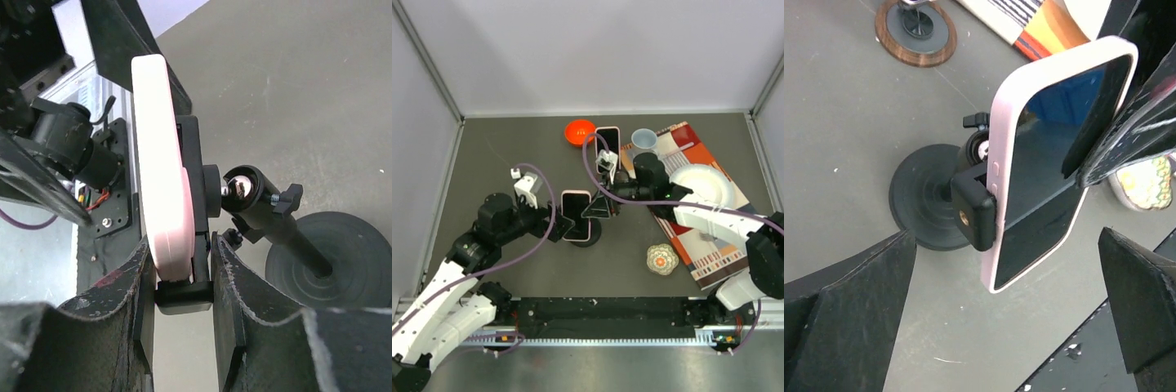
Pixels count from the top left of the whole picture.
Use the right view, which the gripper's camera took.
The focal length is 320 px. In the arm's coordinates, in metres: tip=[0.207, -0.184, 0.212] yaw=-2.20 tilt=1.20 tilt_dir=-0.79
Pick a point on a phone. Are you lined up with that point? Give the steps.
Phone: pixel (1049, 163)
Spot straight below the gripper: (999, 240)
Gap right in the image ~ 0.012 m
Gap up in the image ~ 0.030 m
Image right, in the arm's axes = (cos(yaw), sin(yaw)) = (cos(-2.20), sin(-2.20)) = (-0.589, -0.808)
Image up, in the arm's axes = (-sin(yaw), cos(yaw)) = (0.808, -0.589)
Move = gap right * image right + gap up * image up = 0.012 * (-0.589, -0.808) + 0.030 * (0.808, -0.589) = (0.017, -0.027) m
Goal = tip + move = (0.207, -0.184) + (0.017, -0.027) = (0.224, -0.211) m
Distance to move = sqrt(0.017**2 + (-0.027)**2) = 0.032 m
Lined up (within 0.02 m)? 0.032 >= 0.02, so no
